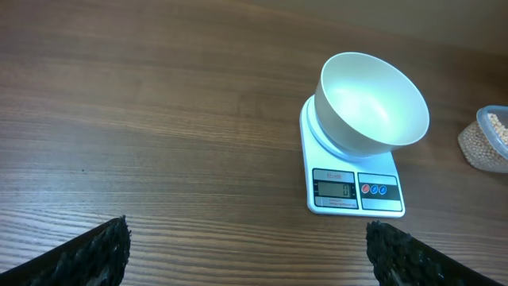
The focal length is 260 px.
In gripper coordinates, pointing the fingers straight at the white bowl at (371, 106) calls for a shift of 20 centimeters to the right and 6 centimeters down.
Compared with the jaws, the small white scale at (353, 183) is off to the right.
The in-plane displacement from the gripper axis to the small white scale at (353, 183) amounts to 15 centimeters to the right and 15 centimeters down.
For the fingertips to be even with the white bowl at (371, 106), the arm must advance 34 centimeters.
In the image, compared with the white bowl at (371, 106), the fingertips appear lower.
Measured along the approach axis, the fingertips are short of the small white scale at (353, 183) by 24 centimeters.
